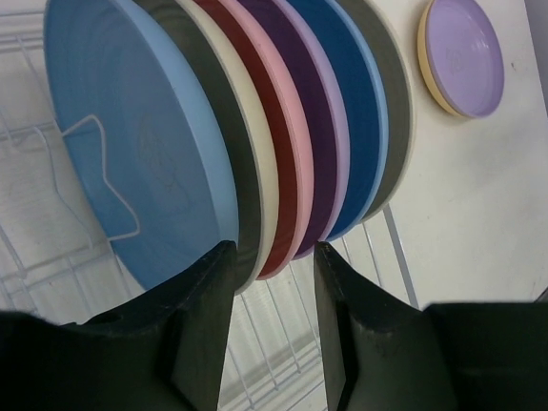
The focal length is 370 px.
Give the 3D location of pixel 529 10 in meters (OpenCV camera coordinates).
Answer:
(0.526, -0.400, 0.742)

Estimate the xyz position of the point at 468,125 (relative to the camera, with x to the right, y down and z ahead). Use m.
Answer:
(0.320, -0.132, 0.597)

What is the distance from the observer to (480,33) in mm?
592

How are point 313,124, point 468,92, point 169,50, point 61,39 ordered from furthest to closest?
1. point 468,92
2. point 61,39
3. point 313,124
4. point 169,50

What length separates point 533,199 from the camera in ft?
2.315

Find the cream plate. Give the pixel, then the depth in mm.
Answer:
[250, 167], 172 mm

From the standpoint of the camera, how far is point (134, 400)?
0.060 m

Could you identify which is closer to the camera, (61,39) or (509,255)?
(61,39)

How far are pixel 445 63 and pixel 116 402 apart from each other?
2.031ft

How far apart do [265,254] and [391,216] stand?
1.105 feet

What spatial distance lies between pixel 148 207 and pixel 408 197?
1.276 ft

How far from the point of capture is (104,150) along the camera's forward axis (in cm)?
24.7

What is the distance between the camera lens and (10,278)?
0.281 meters

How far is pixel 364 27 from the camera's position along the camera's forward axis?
0.717 feet

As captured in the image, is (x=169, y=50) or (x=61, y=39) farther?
(x=61, y=39)

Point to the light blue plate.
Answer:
(132,137)

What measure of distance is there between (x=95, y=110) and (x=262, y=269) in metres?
0.143

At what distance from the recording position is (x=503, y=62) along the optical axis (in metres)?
0.667

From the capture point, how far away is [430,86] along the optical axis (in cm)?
52.7
